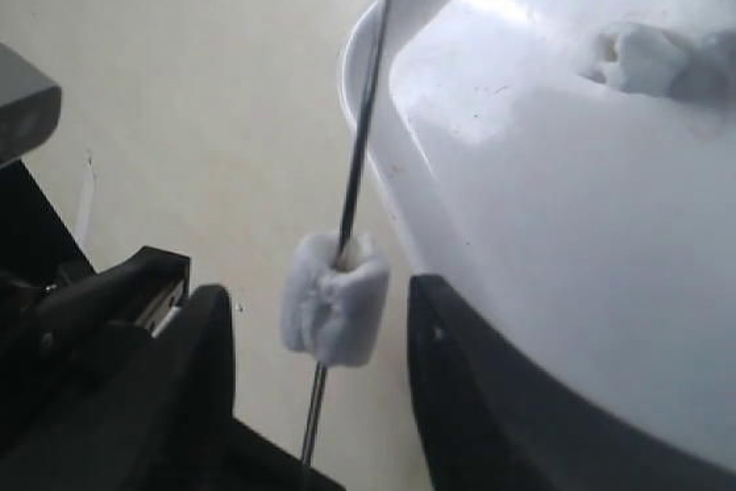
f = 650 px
- jaw tips to the tray @ <565, 198> forward along the tool axis: 0.076 metres
- end effector lateral offset to the tray @ <565, 198>: right: 0.075 metres
